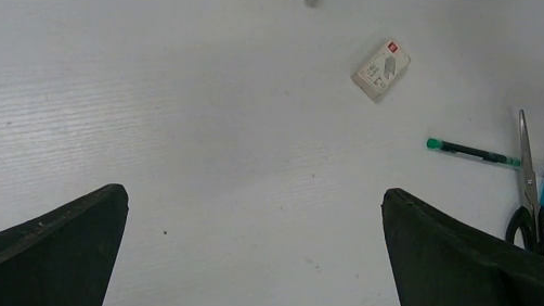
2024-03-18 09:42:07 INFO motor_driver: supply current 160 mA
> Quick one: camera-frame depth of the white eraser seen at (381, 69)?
Around 14.9 inches
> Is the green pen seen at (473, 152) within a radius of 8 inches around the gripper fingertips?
No
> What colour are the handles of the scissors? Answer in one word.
Black
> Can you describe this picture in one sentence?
A pale tabletop is seen between two dark gripper fingers, with a small white block with printing on it, a green and black pen-like stick and a pair of scissors towards the right.
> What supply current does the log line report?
The log line reports a supply current of 160 mA.
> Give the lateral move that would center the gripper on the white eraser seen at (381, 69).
Right by 4.2 inches
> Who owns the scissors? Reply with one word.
Unknown
